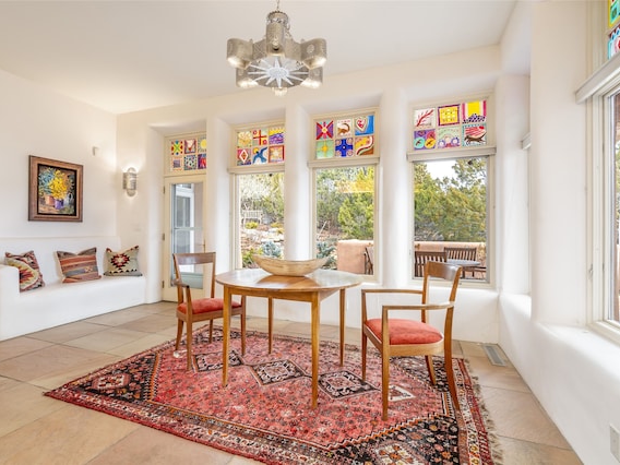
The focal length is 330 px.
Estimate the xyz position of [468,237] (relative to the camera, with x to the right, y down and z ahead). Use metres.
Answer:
(1.69, 0.05, 3.58)

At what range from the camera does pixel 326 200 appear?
13.5 ft

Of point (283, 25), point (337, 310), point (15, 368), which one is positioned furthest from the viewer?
point (337, 310)

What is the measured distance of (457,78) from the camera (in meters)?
3.35

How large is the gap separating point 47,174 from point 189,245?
200cm

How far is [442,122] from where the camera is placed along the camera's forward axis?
3.66 meters

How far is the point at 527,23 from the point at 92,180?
529 cm

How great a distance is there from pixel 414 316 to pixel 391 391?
4.57 feet

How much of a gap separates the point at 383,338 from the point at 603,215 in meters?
1.45

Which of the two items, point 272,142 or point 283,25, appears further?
point 272,142

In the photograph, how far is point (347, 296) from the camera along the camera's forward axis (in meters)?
3.74

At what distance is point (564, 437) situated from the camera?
1.75 meters

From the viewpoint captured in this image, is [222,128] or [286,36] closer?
[286,36]

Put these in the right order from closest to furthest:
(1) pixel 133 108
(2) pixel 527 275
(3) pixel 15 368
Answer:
(3) pixel 15 368, (2) pixel 527 275, (1) pixel 133 108

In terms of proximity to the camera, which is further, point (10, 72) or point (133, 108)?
point (133, 108)

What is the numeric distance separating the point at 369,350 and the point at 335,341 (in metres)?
0.38

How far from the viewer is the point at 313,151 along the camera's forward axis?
13.7 ft

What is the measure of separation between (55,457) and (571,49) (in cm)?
362

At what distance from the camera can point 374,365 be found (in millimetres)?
2662

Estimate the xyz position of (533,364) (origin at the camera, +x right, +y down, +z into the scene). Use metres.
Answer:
(1.48, 0.87, 2.24)

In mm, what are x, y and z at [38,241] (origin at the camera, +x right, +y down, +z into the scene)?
(-3304, 113, 3849)

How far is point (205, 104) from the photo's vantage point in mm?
4449

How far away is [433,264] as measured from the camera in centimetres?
245
